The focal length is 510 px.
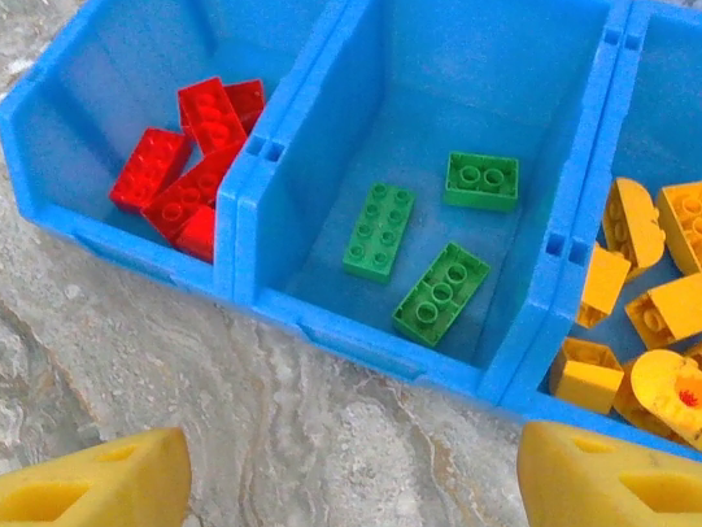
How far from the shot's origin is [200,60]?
0.418m

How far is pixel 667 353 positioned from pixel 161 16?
396 millimetres

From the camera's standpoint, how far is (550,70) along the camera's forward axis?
0.331 meters

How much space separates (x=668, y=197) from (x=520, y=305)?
18.2 cm

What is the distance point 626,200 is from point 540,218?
0.303 ft

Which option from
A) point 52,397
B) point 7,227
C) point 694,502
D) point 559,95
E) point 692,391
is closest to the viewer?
point 694,502

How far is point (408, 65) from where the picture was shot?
0.376m

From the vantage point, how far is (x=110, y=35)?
1.061 ft

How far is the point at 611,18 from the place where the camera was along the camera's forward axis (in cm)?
28.0

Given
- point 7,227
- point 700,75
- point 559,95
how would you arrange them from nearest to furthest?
point 700,75, point 559,95, point 7,227

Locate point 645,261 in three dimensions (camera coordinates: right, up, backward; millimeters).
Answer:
(173, 1, -296)

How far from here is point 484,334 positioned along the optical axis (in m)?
0.304

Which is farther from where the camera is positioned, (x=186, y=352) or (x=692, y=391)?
(x=186, y=352)

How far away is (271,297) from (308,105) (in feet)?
0.347

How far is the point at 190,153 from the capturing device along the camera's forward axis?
1.248 ft

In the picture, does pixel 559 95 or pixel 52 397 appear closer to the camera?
pixel 52 397

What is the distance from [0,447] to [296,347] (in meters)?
0.193

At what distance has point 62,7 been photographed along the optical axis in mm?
464

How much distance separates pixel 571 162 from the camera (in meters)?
0.243

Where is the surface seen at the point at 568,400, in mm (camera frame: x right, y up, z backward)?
(124, -78, -287)

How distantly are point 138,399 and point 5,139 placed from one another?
0.171 m

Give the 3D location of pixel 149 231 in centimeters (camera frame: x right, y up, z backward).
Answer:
(-14.4, 2.3, -36.1)

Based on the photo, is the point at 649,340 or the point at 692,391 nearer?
the point at 692,391
